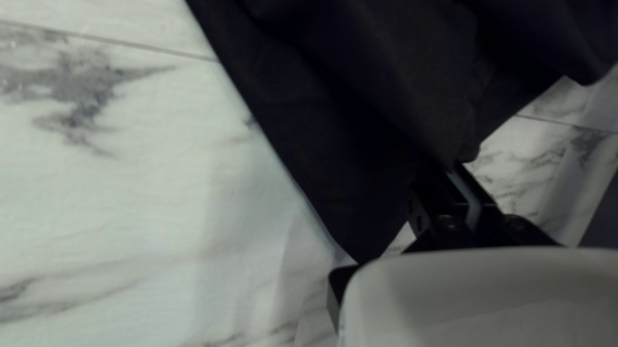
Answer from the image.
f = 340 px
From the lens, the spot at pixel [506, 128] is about 31.0 centimetres away.
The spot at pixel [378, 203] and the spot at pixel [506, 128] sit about 16.0 centimetres from each other.
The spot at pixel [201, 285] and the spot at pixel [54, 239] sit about 8.6 centimetres from each other.
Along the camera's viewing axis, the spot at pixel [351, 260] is 27.5 centimetres out.
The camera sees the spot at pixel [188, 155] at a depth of 18.3 centimetres.
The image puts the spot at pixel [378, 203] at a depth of 24.6 centimetres.
